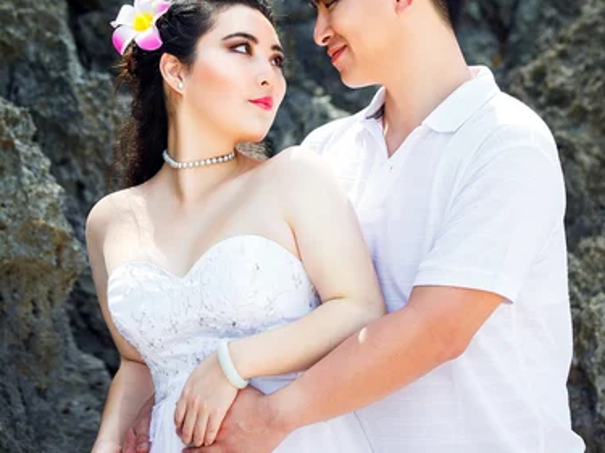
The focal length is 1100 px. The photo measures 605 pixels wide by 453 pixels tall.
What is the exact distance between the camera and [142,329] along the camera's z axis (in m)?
3.10

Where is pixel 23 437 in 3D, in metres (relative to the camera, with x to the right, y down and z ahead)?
(-0.96, 0.72, 3.89)

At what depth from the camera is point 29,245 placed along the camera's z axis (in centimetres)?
393

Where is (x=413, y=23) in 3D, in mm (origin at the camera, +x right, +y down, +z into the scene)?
(342, -626, 3369)

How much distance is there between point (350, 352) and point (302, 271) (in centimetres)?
31

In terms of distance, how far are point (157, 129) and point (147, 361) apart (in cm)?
80

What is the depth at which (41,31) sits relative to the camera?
14.5 ft

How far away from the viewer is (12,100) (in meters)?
4.35

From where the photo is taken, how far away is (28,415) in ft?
13.1

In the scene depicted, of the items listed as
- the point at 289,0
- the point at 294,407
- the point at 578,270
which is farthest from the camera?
the point at 289,0

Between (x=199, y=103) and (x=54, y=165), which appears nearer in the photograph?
(x=199, y=103)

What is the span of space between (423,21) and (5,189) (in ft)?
5.20

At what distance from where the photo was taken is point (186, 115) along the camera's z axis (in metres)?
3.42

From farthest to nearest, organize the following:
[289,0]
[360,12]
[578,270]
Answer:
[289,0]
[578,270]
[360,12]

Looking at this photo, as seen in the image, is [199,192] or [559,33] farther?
[559,33]

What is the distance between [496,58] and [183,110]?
6.35ft

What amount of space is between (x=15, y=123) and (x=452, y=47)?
161 cm

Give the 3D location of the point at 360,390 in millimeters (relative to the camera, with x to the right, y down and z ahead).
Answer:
(148, 417, 2813)

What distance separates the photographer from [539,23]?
188 inches

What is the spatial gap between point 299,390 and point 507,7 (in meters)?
2.73

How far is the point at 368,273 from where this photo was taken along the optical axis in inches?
118

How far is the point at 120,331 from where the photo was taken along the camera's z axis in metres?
3.24
